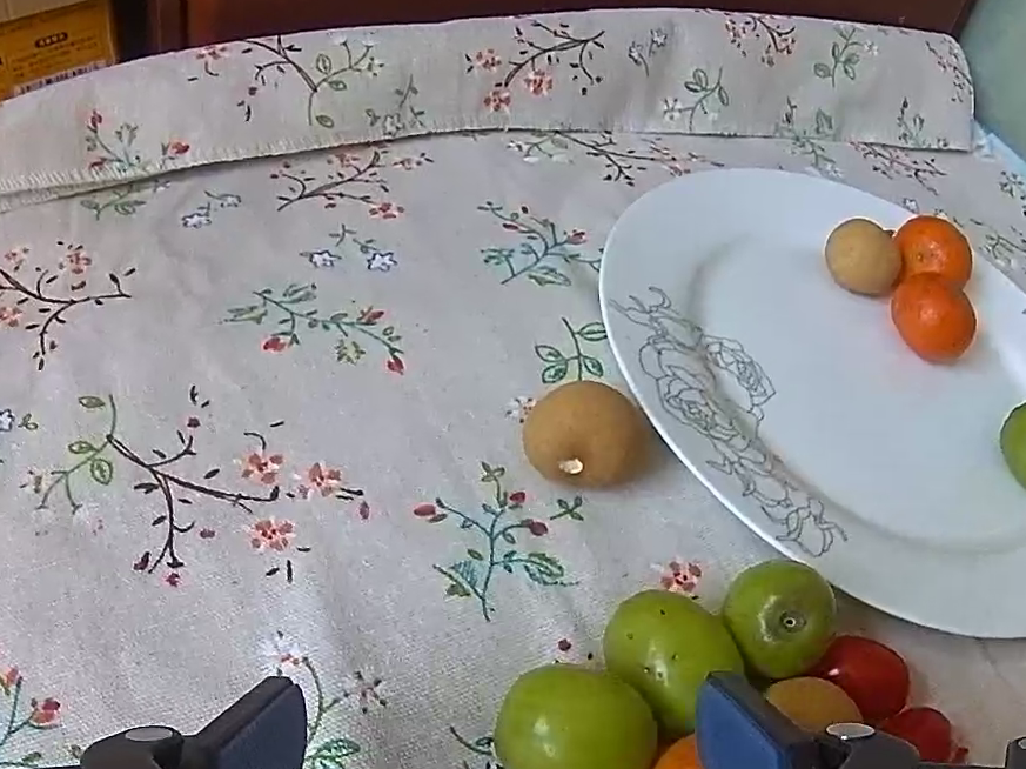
0.02 metres of clearance, enough for the brown round fruit at [581, 434]?
Answer: No.
Guess how far the brown round fruit at [581, 434] is from the lens. Answer in a sentence.
Answer: I'd say 0.217 metres.
From the brown round fruit at [581, 434], how far is the white plate at [862, 455]? Answer in a sentence.
Answer: I get 0.096 metres.
